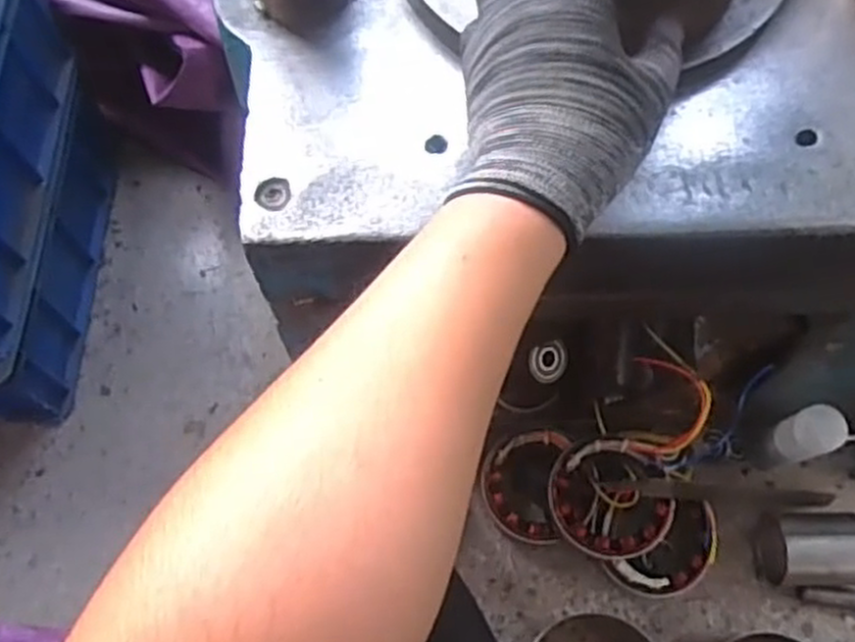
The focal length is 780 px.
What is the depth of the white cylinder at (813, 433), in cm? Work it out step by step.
Edge pixels: (777, 453), (844, 417)
Real span ≈ 7.5 cm
Span in pixels = sqrt((844 - 777)^2 + (453 - 417)^2) = 76 px
Depth = focal length * real span / span in pixels = 780 * 7.5 / 76 = 77.0 cm
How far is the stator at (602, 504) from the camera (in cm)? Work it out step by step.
Edge pixels: (548, 503), (676, 503)
Real span ≈ 12.5 cm
Span in pixels = 676 - 548 = 128 px
Depth = focal length * real span / span in pixels = 780 * 12.5 / 128 = 76.2 cm
